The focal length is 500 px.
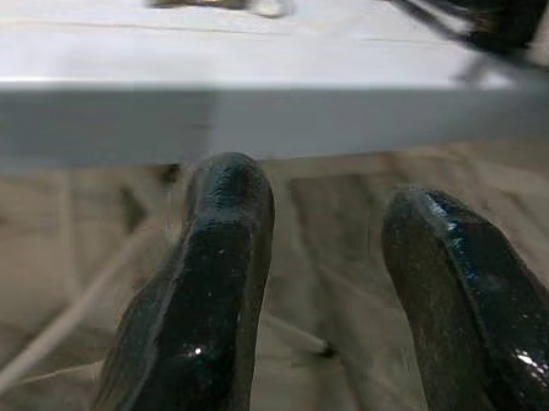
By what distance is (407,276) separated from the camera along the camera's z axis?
92 mm

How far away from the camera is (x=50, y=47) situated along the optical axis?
0.16 meters

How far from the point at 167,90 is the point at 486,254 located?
0.12 m

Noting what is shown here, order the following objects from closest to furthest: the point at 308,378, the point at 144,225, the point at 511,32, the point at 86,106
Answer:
the point at 86,106 < the point at 511,32 < the point at 144,225 < the point at 308,378

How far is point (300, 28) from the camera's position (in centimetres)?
20.9

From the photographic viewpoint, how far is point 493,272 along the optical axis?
6.6 cm

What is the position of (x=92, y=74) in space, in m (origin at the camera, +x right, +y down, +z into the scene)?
(-0.057, -0.041, 0.155)

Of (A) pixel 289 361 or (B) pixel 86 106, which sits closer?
(B) pixel 86 106

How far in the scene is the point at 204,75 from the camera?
170 mm

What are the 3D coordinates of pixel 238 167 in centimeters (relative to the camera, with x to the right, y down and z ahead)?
(-0.7, -0.7, 9.4)

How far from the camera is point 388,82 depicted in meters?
0.20

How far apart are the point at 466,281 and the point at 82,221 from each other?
3.059 feet

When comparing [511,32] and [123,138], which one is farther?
[511,32]

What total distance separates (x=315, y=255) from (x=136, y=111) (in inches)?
34.05

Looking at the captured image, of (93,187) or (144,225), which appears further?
(93,187)

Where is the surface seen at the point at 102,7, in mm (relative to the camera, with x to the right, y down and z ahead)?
(-63, -72, 179)

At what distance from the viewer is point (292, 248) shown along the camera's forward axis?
1010 mm

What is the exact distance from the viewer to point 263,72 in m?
0.18

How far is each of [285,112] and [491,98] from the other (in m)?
0.10

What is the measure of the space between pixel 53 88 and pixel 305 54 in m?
0.10

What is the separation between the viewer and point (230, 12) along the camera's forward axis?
201mm

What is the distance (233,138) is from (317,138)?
0.121 feet

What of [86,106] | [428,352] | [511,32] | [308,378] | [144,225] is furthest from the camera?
[308,378]
